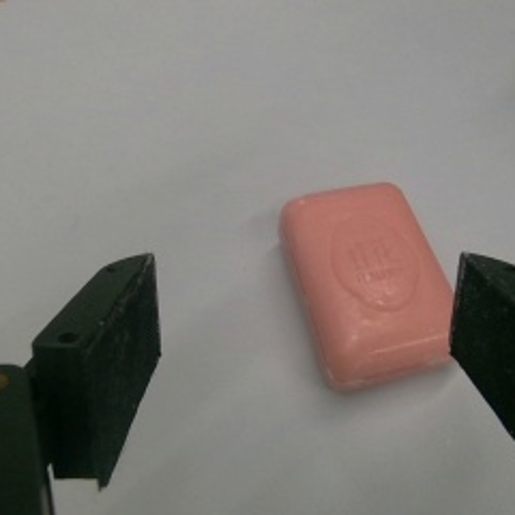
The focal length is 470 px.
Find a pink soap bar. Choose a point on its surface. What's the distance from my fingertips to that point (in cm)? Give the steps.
Where the fingertips would meet: pixel (297, 288), depth ≈ 11.4 cm
Pink soap bar: pixel (363, 262), depth ≈ 17.2 cm
Forward = object depth - fingertip depth = 17.2 - 11.4 = 5.8 cm
Right of the fingertips ≈ 2.9 cm
Down from the fingertips ≈ -0.6 cm
Distance = √(forward² + right² + down²) = √(5.8² + 2.9² + (-0.6)²) = 6.5 cm
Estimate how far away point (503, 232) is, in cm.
21.5
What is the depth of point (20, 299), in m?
0.19
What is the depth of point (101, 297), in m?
0.08
